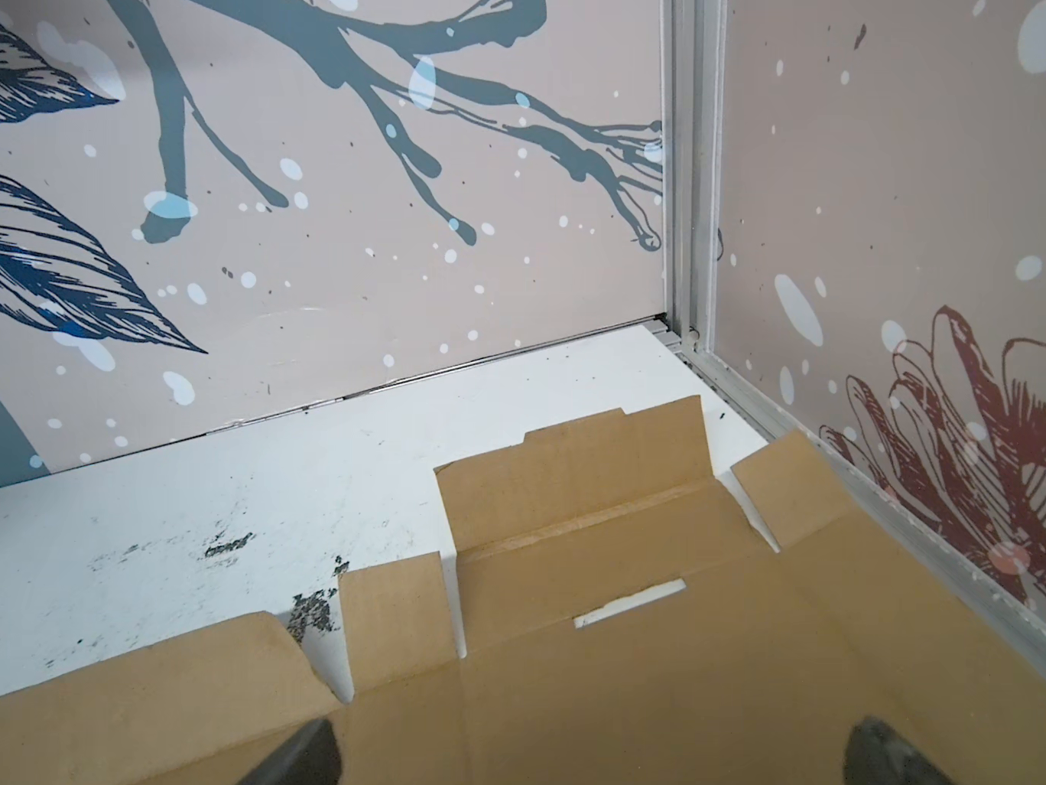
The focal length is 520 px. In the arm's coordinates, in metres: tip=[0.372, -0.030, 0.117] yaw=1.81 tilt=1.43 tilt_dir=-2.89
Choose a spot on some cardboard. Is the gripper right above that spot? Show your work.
Cardboard: pixel (783, 741)
Spot straight below the gripper: below the image
Error right in the image: about 0.066 m
Error up in the image: about 0.052 m
Image right, in the arm's axes = (cos(yaw), sin(yaw)) = (cos(1.81), sin(1.81)) = (-0.237, 0.972)
Image up, in the arm's axes = (-sin(yaw), cos(yaw)) = (-0.972, -0.237)
Move = error right * image right + error up * image up = 0.066 * (-0.237, 0.972) + 0.052 * (-0.972, -0.237) = (-0.066, 0.052) m
Goal = tip + move = (0.372, -0.030) + (-0.066, 0.052) = (0.306, 0.022) m
Distance to move = sqrt((-0.066)^2 + 0.052^2) = 0.084 m
Lined up (within 0.02 m)? 0.084 >= 0.02, so no
